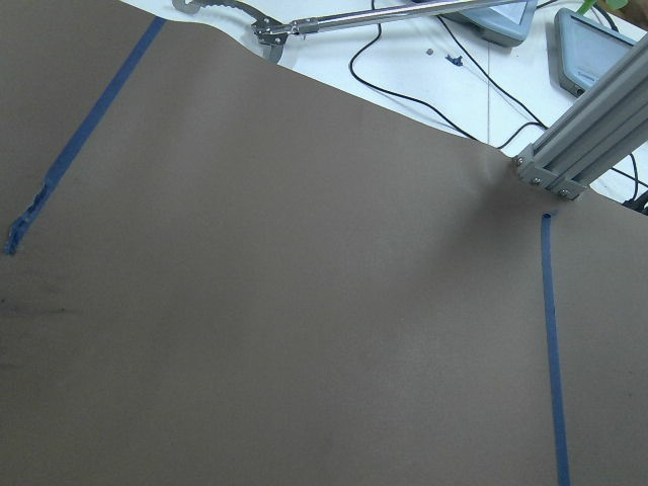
* **the surface at (316, 74) depth from viewpoint:** 61.9 centimetres
* **the surface at (481, 361) range from camera:** 35.3 centimetres
* **depth of the surface at (149, 455):** 25.9 centimetres
* **the surface at (102, 377) z distance from camera:** 27.1 centimetres
* **the surface at (279, 79)–the surface at (149, 455) distance:** 32.7 centimetres
* **lens-to-surface at (601, 47) distance:** 86.0 centimetres
* **the surface at (279, 79) depth (from camera):** 43.6 centimetres
* **the surface at (107, 268) z distance from camera:** 30.2 centimetres
